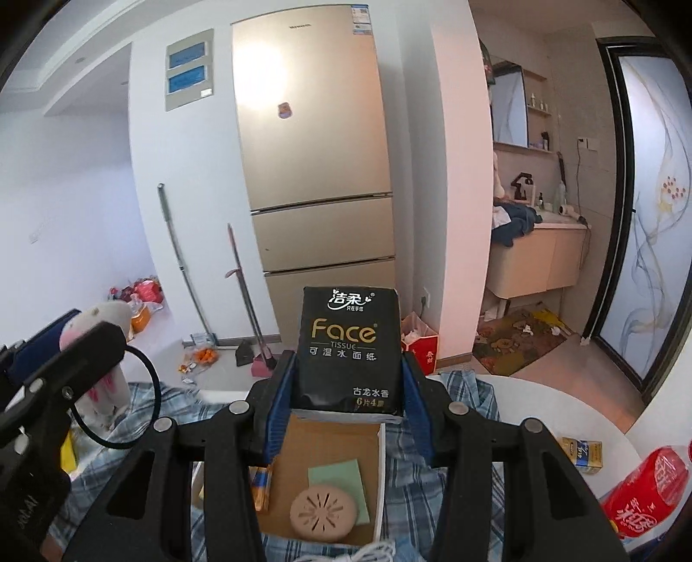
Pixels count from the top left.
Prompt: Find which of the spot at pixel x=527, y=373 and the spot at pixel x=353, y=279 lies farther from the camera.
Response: the spot at pixel x=527, y=373

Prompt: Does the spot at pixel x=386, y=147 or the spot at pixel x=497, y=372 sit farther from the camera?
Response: the spot at pixel x=497, y=372

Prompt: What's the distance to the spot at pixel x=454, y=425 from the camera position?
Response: about 6.9 cm

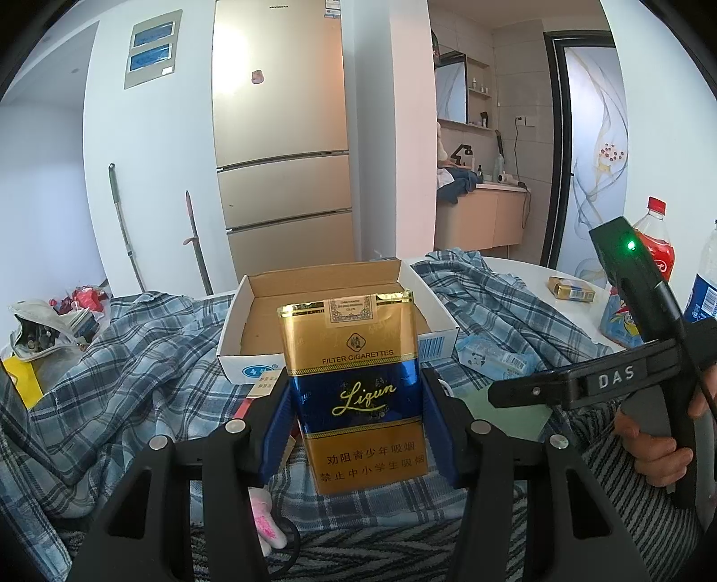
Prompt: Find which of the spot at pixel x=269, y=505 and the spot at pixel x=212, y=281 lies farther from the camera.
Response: the spot at pixel x=212, y=281

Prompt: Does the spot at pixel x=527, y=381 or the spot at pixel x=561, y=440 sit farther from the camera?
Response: the spot at pixel x=527, y=381

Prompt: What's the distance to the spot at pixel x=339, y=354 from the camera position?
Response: about 10.8 cm

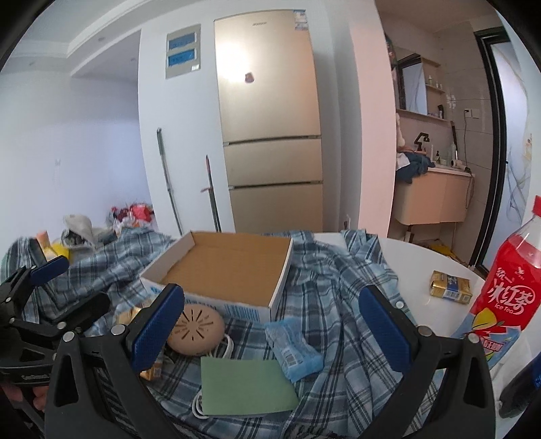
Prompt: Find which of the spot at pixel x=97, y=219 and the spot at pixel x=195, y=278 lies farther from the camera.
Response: the spot at pixel x=97, y=219

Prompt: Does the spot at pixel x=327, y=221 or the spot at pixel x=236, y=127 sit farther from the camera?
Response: the spot at pixel x=327, y=221

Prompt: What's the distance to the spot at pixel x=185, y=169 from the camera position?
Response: about 162.7 cm

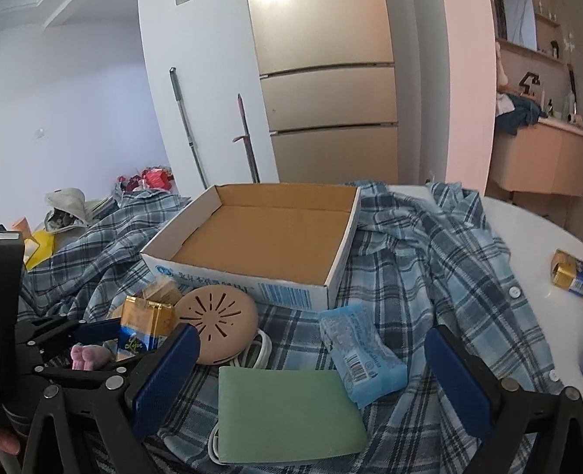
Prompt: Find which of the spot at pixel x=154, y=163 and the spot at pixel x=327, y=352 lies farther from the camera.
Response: the spot at pixel x=154, y=163

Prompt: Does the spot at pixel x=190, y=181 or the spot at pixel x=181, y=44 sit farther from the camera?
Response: the spot at pixel x=190, y=181

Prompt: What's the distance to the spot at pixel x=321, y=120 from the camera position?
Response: about 99.7 cm

